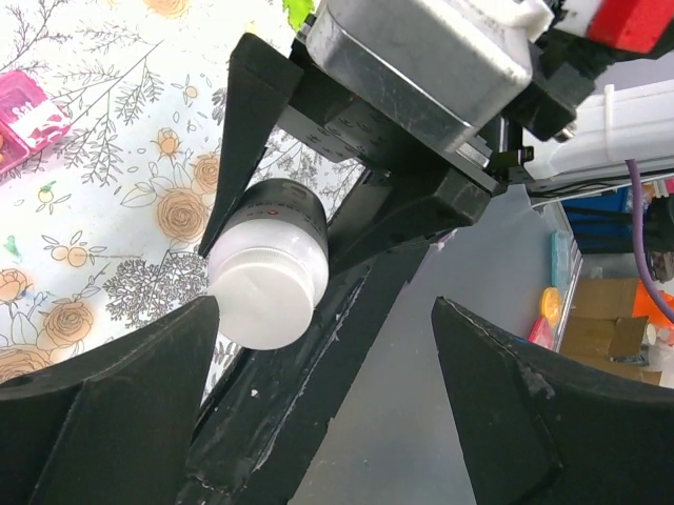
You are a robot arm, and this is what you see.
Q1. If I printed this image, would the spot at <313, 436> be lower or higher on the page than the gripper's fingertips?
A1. In the image, the spot at <313, 436> appears lower than the gripper's fingertips.

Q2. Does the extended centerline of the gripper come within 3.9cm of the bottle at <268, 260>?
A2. yes

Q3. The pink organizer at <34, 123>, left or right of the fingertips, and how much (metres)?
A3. Best guess: 0.168m left.

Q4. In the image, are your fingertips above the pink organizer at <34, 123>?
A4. No.

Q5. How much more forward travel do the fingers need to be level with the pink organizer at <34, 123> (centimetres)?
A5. 12.5cm forward.

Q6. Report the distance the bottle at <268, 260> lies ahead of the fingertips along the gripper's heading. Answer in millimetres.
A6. Something like 11mm.

